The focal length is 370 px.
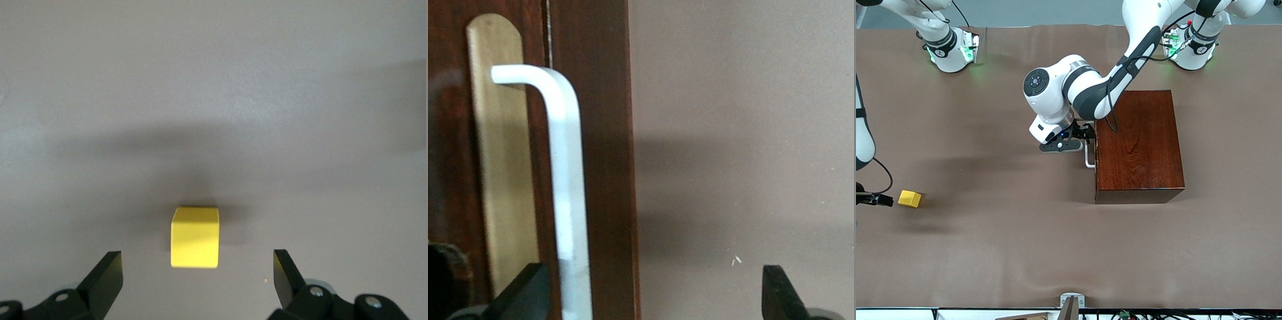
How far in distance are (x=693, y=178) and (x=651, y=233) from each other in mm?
61

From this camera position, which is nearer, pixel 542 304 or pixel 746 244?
pixel 542 304

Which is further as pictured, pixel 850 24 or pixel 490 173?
pixel 850 24

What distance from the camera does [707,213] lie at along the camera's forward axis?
0.294m

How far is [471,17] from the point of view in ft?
0.476

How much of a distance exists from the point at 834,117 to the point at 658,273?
0.627ft

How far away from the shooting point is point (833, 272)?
26.6cm

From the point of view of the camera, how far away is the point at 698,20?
27.1 centimetres

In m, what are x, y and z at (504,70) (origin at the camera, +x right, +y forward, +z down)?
(-0.054, 0.149, -0.036)

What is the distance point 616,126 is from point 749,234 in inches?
5.26

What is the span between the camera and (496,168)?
157mm

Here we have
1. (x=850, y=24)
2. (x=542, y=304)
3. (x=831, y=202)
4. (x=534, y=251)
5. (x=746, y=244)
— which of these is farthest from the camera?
(x=746, y=244)

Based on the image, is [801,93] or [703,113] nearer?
[801,93]

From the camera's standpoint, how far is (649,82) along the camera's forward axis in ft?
0.963

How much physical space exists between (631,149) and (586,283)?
156mm

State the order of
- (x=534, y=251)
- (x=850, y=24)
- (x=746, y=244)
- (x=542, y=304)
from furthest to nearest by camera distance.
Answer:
1. (x=746, y=244)
2. (x=850, y=24)
3. (x=534, y=251)
4. (x=542, y=304)

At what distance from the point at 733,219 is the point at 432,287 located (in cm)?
20.9

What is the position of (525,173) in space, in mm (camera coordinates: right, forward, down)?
(-52, 173, 6)

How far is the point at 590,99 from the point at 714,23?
11.3 centimetres

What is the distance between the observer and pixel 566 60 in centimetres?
20.5

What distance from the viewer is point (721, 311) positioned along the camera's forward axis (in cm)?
30.4

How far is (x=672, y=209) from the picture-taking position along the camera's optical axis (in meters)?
0.304

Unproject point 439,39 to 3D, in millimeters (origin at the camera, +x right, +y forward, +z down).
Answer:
(-70, 133, -42)
